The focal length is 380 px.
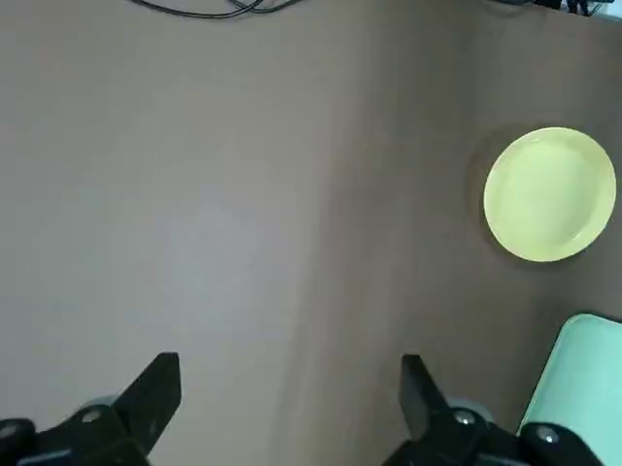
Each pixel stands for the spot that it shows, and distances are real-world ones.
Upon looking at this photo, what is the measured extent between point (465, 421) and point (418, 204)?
0.47m

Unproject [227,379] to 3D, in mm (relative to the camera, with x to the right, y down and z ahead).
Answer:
(-128, 213, 567)

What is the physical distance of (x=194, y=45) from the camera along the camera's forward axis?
1.639 ft

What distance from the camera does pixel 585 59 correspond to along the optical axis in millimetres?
512

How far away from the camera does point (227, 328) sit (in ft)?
1.82

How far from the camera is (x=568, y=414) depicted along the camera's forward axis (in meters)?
0.58

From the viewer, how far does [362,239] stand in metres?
0.54

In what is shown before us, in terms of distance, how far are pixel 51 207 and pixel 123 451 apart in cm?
56.5

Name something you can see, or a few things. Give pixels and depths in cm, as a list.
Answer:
- yellow plate [550,194]: 53.4 cm

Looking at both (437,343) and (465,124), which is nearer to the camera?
(465,124)

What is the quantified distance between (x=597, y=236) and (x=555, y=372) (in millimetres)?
215

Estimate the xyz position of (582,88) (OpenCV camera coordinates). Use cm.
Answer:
(37.4, -20.7, 51.7)

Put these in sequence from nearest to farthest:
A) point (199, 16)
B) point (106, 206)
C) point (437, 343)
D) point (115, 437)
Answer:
point (115, 437) → point (199, 16) → point (106, 206) → point (437, 343)

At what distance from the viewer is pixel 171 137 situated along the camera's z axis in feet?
1.69

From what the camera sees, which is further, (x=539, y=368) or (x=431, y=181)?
(x=539, y=368)

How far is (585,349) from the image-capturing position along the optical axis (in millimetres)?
569

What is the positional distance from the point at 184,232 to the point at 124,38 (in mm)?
269

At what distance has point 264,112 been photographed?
514 millimetres
